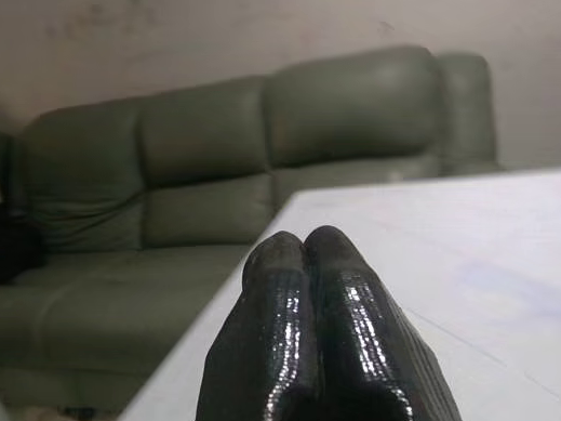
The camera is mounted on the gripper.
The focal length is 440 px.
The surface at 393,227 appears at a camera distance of 53.0 centimetres.
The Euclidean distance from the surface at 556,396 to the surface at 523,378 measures 1.9 centimetres.
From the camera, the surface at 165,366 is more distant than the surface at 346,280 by 24.4 centimetres.
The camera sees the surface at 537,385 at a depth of 25.1 centimetres.
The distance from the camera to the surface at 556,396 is 24.2 centimetres.
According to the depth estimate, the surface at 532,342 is 28.9 centimetres from the camera.
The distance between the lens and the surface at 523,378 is 25.9 centimetres.
